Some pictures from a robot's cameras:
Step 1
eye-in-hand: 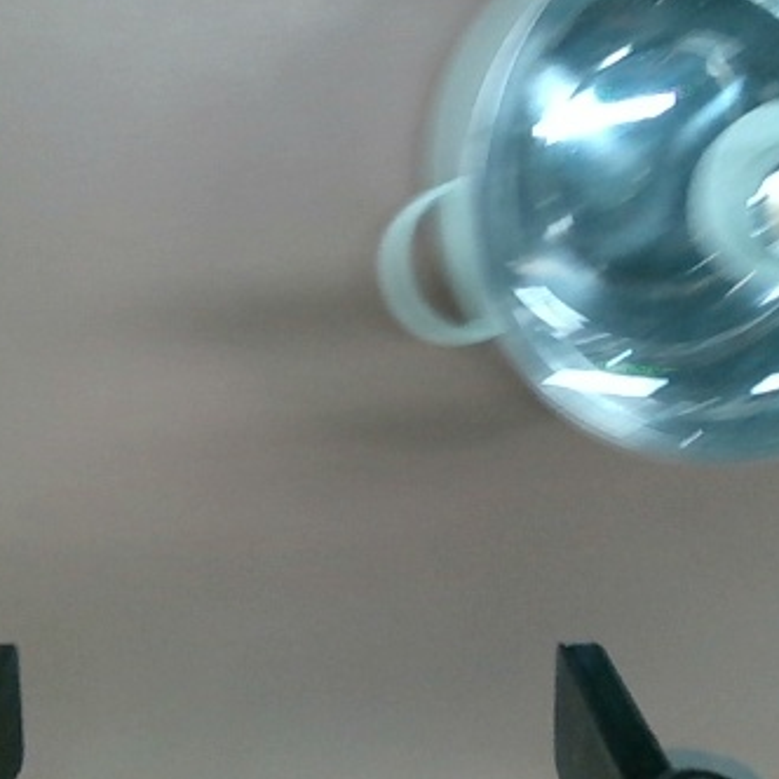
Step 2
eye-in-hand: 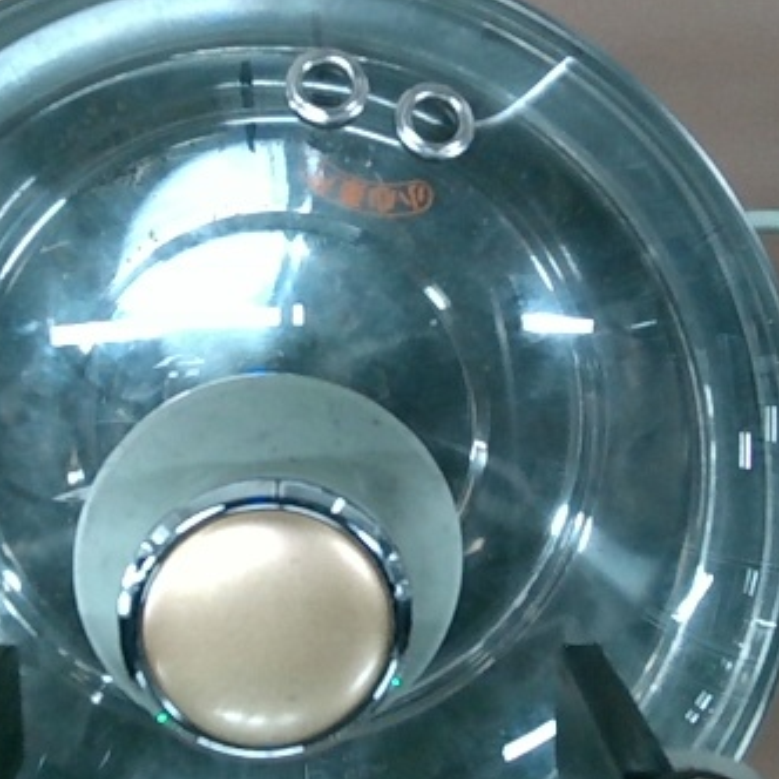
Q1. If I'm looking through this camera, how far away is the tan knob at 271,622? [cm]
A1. 13.5 cm from the camera.

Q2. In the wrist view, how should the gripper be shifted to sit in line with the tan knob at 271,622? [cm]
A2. That's 0.1 cm left and 2.0 cm up.

